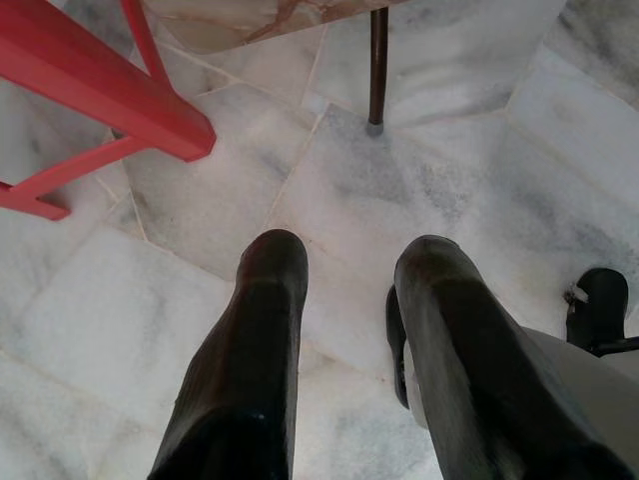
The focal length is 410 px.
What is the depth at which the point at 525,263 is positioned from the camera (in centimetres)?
61.8

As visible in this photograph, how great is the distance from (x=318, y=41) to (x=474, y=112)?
27.7 cm

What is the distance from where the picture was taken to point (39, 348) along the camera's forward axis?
708mm

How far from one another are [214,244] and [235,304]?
621mm

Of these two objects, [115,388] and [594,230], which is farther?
[115,388]

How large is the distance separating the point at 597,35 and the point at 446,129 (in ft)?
0.883

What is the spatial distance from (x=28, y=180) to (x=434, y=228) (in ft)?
1.964

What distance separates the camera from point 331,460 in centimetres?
64.0

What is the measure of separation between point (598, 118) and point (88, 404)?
0.957 metres

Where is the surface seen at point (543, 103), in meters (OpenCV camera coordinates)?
(0.343, -0.212, 0.622)

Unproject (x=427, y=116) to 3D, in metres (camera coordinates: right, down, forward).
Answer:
(0.167, -0.195, 0.638)

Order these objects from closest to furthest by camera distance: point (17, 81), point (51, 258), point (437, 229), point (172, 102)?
point (17, 81) < point (172, 102) < point (437, 229) < point (51, 258)

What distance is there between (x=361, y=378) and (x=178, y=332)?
31.3 centimetres

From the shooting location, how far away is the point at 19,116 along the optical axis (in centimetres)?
71.4

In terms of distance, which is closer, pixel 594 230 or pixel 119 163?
pixel 594 230

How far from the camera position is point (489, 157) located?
627mm

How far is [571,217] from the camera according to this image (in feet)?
2.009

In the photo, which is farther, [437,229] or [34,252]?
[34,252]

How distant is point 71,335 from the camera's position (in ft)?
2.296

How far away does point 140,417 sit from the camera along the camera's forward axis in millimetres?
682

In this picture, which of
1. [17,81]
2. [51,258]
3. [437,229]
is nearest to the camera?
[17,81]

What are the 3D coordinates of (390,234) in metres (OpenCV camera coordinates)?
(0.108, -0.008, 0.640)

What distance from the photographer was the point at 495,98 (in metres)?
0.629
